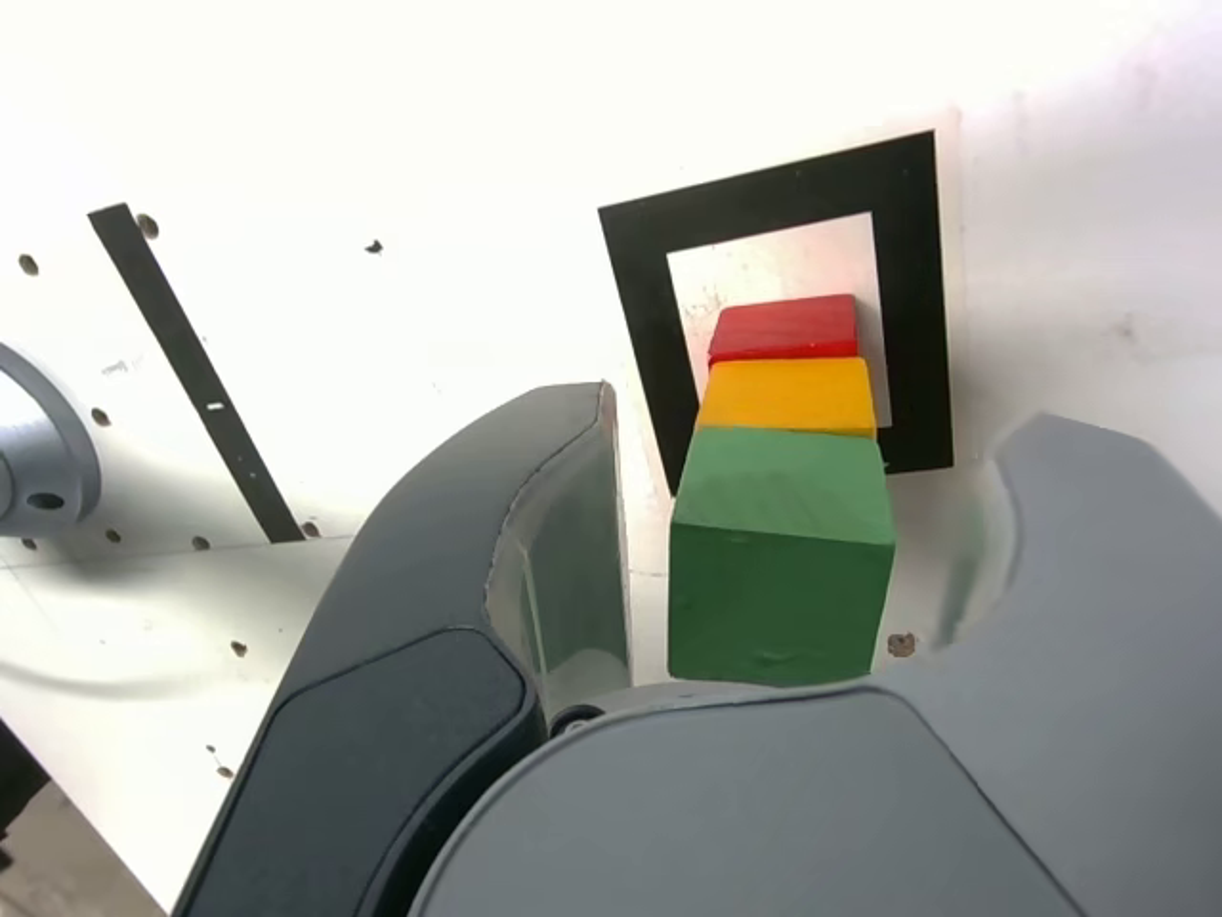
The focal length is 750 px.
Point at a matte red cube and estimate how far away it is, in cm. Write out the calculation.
Location: (795, 329)
Edges: (715, 332), (854, 325)
Apparent size = √((854 − 715)² + (332 − 325)²) = 139 px
Physical size ≈ 3.9 cm
Depth = focal length × physical size / apparent size = 750 × 3.9 / 139 = 21.0 cm
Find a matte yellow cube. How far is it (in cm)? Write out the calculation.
Location: (821, 396)
Edges: (705, 397), (871, 397)
Apparent size = 871 − 705 = 166 px
Physical size ≈ 3.9 cm
Depth = focal length × physical size / apparent size = 750 × 3.9 / 166 = 17.6 cm
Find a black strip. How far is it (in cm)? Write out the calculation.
Location: (125, 243)
Edges: (105, 208), (285, 541)
Apparent size = √((285 − 105)² + (541 − 208)²) = 379 px
Physical size ≈ 14.9 cm
Depth = focal length × physical size / apparent size = 750 × 14.9 / 379 = 29.5 cm
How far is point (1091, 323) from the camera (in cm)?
21.6
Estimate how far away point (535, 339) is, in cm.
25.8
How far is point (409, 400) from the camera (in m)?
0.282
